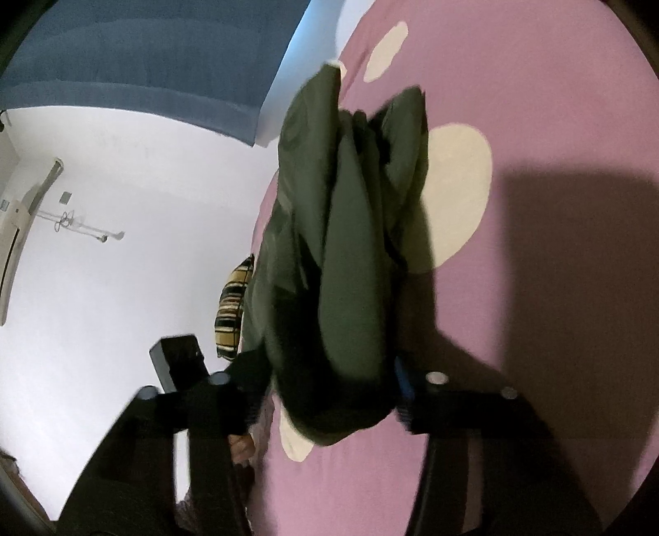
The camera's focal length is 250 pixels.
Give an estimate of the distance between the surface at column 299, row 56 and the surface at column 368, row 308. (in centimetres) Number only.
74.3

I'd like the distance from the camera to the surface at column 181, row 119. (in centimetres) Number only.
65.8

Which object lies further away from the lens, the surface at column 299, row 56 or the surface at column 368, row 308?
surface at column 299, row 56

Estimate the distance between the camera and the surface at column 351, row 365. (in centimetres) Number only.
10.0

please estimate depth for the surface at column 199, row 165
(in centimetres) Number only.
100.8

